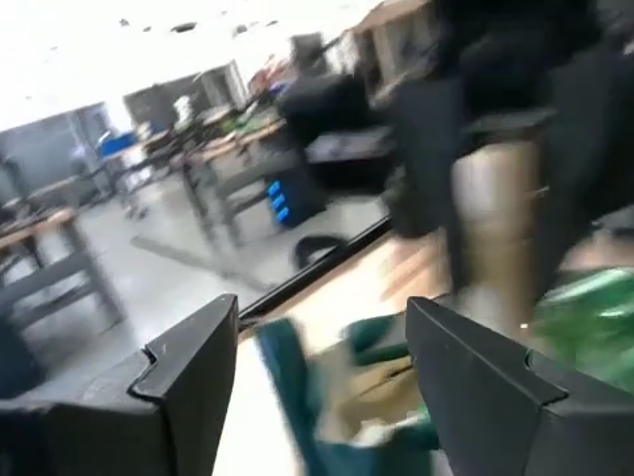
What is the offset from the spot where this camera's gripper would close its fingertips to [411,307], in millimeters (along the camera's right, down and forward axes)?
(18, -3, -7)

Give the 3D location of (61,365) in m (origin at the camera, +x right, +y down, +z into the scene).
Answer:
(-1.607, 0.802, 2.576)

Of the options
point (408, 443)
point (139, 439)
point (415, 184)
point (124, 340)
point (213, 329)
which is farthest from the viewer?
point (124, 340)

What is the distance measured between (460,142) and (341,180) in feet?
0.241

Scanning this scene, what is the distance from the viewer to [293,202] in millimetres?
3594

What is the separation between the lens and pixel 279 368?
21.0cm

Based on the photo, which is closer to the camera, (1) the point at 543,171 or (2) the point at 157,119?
(1) the point at 543,171

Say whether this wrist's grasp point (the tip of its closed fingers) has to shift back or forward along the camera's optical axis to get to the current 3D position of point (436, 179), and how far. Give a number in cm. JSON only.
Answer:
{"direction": "forward", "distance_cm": 3.0}

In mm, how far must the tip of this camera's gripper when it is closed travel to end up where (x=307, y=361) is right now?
118

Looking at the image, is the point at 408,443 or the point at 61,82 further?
the point at 61,82

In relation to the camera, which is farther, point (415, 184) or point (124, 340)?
point (124, 340)

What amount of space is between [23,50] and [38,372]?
2.853 meters

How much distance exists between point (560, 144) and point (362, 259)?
0.532 meters

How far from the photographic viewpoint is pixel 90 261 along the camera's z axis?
2.804m

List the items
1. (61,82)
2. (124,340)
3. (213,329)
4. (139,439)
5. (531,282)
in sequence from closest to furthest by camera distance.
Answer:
1. (139,439)
2. (213,329)
3. (531,282)
4. (124,340)
5. (61,82)

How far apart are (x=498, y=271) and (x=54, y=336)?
3283 mm

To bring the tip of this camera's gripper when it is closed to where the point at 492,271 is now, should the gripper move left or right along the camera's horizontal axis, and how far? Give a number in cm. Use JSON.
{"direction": "right", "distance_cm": 4.5}

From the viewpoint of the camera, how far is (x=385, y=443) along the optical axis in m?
0.172

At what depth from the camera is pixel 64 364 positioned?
101.78 inches

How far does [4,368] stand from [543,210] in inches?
116.73

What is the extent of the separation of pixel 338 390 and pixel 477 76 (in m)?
0.145

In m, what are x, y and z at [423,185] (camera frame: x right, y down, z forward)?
(0.034, -0.017, 0.142)

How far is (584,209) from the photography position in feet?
0.413

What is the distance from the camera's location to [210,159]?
3459mm

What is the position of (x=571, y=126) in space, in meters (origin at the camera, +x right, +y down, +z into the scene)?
(0.074, -0.033, 0.129)

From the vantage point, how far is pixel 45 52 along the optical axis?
12.000 ft

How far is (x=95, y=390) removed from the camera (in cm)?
5.9
